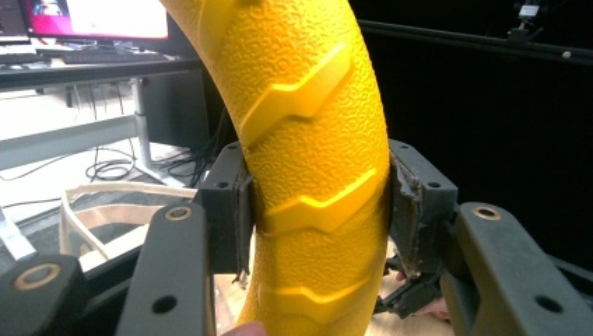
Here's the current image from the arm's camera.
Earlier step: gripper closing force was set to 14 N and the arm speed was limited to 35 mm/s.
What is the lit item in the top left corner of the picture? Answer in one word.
Screen
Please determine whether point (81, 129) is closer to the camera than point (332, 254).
no
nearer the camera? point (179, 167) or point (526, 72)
point (526, 72)
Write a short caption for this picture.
A robot gripper holds a curved, textured yellow object in front of a desk and a dark backdrop.
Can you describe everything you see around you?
Your dark gripper jaws are closed on a curved yellow object with a bumpy surface and raised zigzag bands. To the left are a desk with a lit screen, cables hanging below it and what looks like an open pale bag or bin. The background on the right is mostly black.
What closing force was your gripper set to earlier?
14 N
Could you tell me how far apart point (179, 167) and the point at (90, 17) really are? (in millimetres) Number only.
1024
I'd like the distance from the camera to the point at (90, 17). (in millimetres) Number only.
1579
